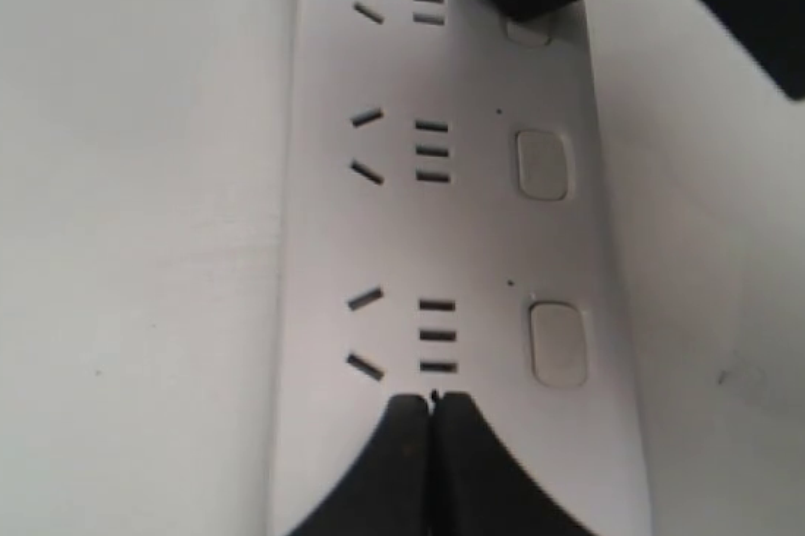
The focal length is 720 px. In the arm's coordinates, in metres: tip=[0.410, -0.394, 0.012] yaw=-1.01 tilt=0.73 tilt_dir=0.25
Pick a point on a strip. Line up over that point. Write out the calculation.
Strip: at (454, 229)
Where the gripper would land: (388, 488)
Offset right in the image: about 0.009 m
Offset up in the image: about 0.051 m
Image right, in the arm's axes = (cos(yaw), sin(yaw)) = (cos(-1.01), sin(-1.01)) = (0.532, -0.847)
Image up, in the arm's axes = (-sin(yaw), cos(yaw)) = (0.847, 0.532)
Move = offset right * image right + offset up * image up = 0.009 * (0.532, -0.847) + 0.051 * (0.847, 0.532) = (0.048, 0.020) m
Target = tip + move = (0.410, -0.394) + (0.048, 0.020) = (0.458, -0.374) m
Length of the move = sqrt(0.048^2 + 0.020^2) = 0.052 m
Already lined up (within 0.02 m)? 0.052 >= 0.02, so no
